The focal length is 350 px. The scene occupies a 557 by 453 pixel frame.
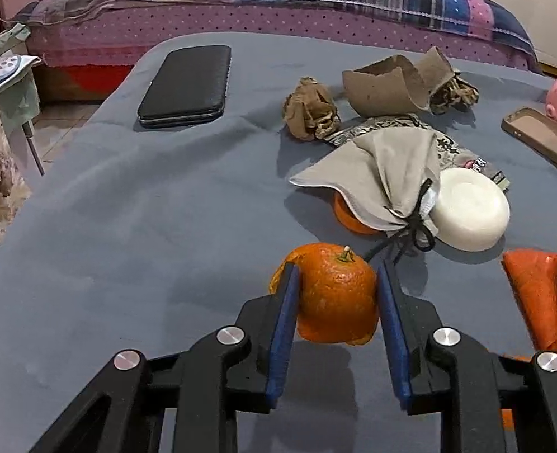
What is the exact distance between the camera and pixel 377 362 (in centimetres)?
14.6

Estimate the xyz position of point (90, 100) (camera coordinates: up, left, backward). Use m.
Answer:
(0.546, 0.904, -1.370)

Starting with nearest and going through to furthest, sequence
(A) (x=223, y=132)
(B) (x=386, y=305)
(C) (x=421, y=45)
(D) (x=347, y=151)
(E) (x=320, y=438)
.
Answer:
(B) (x=386, y=305), (E) (x=320, y=438), (D) (x=347, y=151), (A) (x=223, y=132), (C) (x=421, y=45)

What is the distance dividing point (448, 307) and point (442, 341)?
107 millimetres

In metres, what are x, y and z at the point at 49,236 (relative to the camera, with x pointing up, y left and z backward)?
(-0.011, 0.154, -0.194)

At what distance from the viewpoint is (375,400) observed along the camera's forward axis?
0.440 feet

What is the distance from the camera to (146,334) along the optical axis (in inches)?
6.17

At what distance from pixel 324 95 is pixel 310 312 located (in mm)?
184

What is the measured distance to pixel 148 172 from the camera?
231mm

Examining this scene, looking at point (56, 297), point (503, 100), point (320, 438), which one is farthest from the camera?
point (503, 100)

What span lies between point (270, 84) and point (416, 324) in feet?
0.979

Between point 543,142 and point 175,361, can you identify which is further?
point 543,142

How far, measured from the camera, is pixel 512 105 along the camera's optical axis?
1.042 ft

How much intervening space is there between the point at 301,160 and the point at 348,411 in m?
0.173

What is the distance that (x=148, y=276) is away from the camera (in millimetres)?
180

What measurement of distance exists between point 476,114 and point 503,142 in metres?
0.051

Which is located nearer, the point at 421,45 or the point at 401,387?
the point at 401,387

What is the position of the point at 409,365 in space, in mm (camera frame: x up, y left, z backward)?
(-32, -28, -68)

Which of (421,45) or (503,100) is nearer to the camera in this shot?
(503,100)

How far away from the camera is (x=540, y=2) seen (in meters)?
1.550

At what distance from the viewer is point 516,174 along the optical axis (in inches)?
9.31

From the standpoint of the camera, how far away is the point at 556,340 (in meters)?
0.131

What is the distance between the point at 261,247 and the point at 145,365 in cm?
12.7
